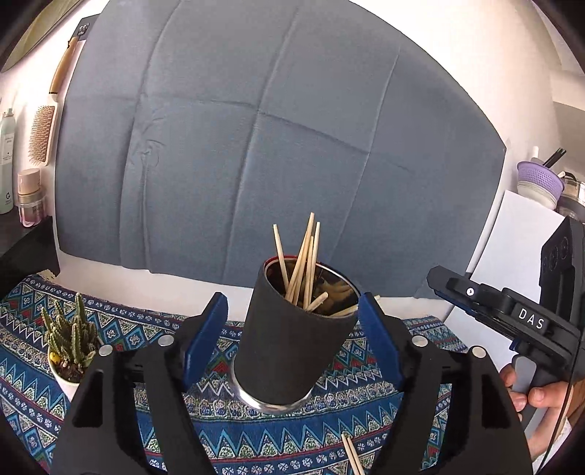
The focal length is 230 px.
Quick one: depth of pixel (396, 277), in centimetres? 52.2 cm
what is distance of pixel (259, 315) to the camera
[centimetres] 18.5 cm
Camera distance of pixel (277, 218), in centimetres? 37.7 cm
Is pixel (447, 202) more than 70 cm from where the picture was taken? No
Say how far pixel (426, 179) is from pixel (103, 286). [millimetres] 708 mm
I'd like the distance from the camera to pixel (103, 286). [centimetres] 31.2 cm
